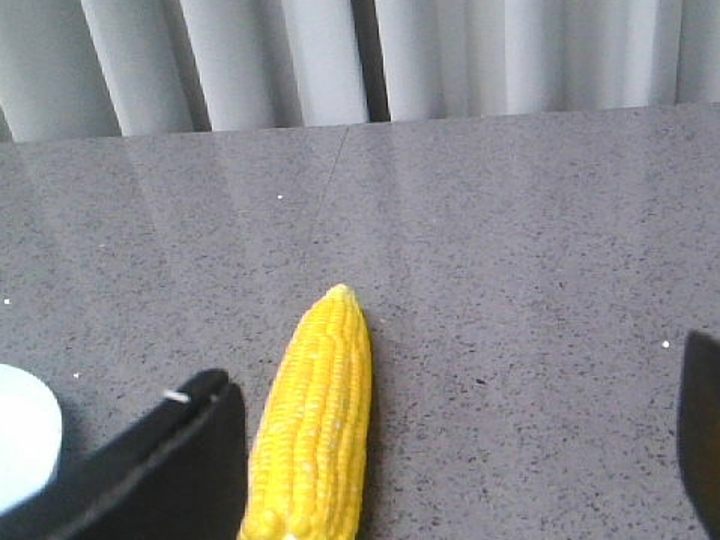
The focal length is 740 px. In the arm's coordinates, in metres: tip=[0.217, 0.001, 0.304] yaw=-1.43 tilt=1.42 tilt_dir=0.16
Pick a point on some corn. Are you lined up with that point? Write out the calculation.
Corn: at (298, 531)
Where the gripper would land if lowered straight down: below the picture
Error right in the picture: about -0.081 m
Error up in the picture: about 0.100 m
Picture right, in the arm's axes = (cos(yaw), sin(yaw)) = (cos(-1.43), sin(-1.43)) = (0.140, -0.990)
Picture up, in the arm's axes = (-sin(yaw), cos(yaw)) = (0.990, 0.140)
Move = error right * picture right + error up * picture up = -0.081 * (0.140, -0.990) + 0.100 * (0.990, 0.140) = (0.088, 0.094) m
New position = tip + move = (0.217, 0.001) + (0.088, 0.094) = (0.305, 0.095) m
Distance to move = sqrt(0.088^2 + 0.094^2) = 0.129 m
Lined up (within 0.02 m)? 0.129 >= 0.02, so no
